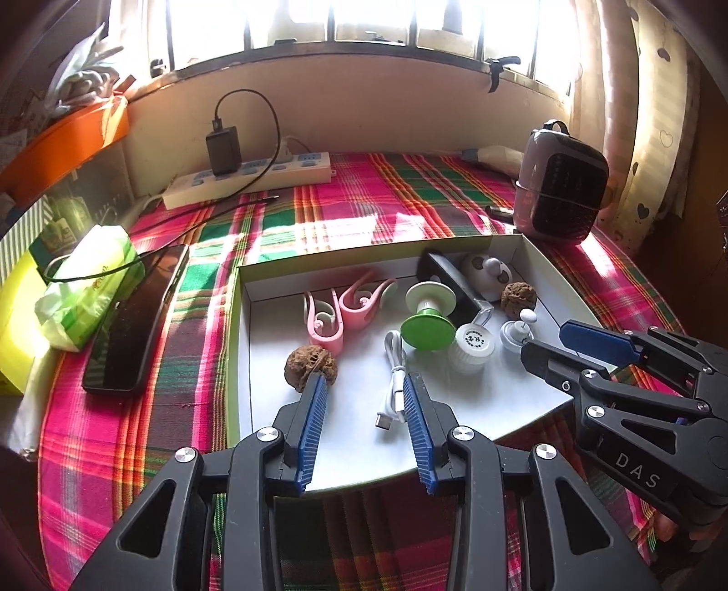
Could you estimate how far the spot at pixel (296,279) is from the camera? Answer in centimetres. Estimated at 19.6 centimetres.
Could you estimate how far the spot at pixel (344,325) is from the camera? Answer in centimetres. Estimated at 18.2 centimetres.
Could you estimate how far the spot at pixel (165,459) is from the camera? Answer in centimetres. Estimated at 11.9 centimetres.
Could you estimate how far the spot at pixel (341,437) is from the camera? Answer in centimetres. Estimated at 13.8 centimetres.
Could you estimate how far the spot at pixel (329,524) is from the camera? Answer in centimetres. Estimated at 10.8 centimetres.
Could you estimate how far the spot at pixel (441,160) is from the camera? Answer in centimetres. Estimated at 45.4 centimetres.
